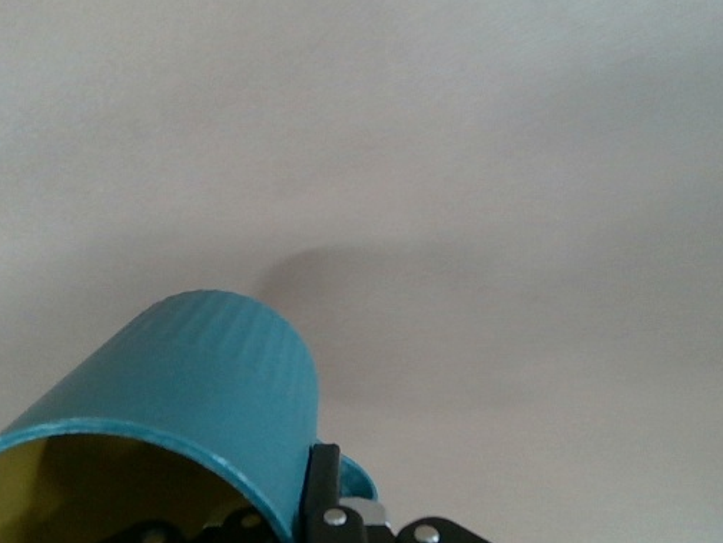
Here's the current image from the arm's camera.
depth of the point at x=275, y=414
136 mm.

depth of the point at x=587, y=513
312 mm.

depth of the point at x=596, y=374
292 mm.

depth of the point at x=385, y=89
255 mm.

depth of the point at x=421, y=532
109 mm.

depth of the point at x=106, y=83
252 mm.

